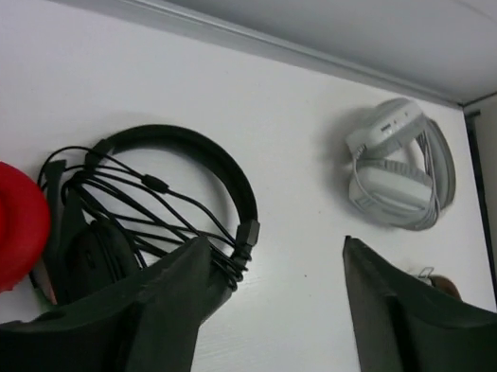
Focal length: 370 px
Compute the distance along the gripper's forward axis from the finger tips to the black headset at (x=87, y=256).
5.2 cm.
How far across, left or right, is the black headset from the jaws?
13.3 cm left.
